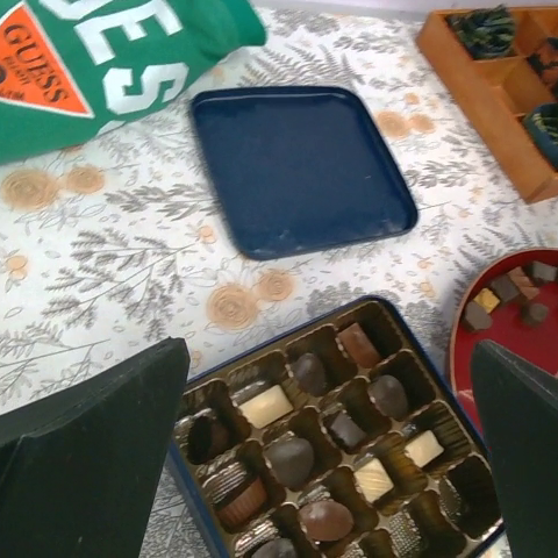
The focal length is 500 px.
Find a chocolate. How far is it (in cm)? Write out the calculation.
Pixel: (386, 392)
Endpoints: (378, 379), (404, 418)
Size in pixels = √((404 − 378)² + (418 − 379)²) = 47 px
Physical size ≈ 3.4 cm
Depth = focal length × physical size / size in pixels = 500 × 3.4 / 47 = 36.2 cm
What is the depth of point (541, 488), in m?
0.099
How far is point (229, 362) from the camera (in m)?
0.314
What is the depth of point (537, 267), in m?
0.481
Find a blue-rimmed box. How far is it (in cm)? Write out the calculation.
Pixel: (434, 517)
Endpoints: (201, 532), (458, 406)
Size in pixels = √((458 − 201)² + (532 − 406)²) = 286 px
Physical size ≈ 18.7 cm
Depth = focal length × physical size / size in pixels = 500 × 18.7 / 286 = 32.7 cm
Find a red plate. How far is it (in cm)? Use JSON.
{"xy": [544, 345], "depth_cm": 47.0}
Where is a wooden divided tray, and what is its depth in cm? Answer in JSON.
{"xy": [516, 92], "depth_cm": 60.6}
